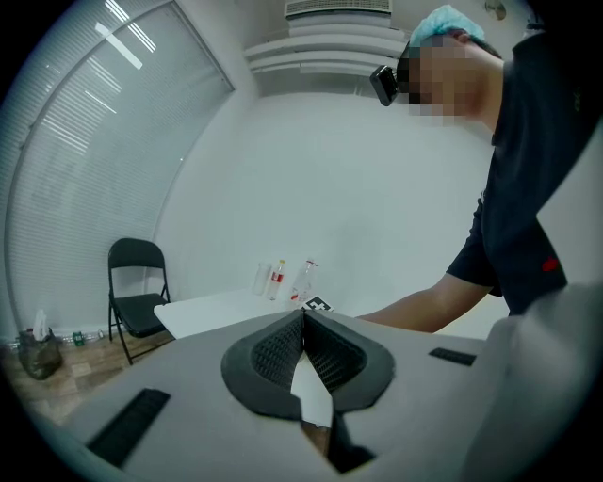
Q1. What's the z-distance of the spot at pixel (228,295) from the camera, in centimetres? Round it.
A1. about 65 cm

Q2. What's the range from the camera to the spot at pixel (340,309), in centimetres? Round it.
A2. about 74 cm

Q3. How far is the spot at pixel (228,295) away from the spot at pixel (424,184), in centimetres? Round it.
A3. about 138 cm

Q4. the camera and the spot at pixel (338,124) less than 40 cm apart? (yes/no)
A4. no

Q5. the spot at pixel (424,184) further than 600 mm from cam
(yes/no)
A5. yes

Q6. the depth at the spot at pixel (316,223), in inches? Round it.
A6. about 33 in

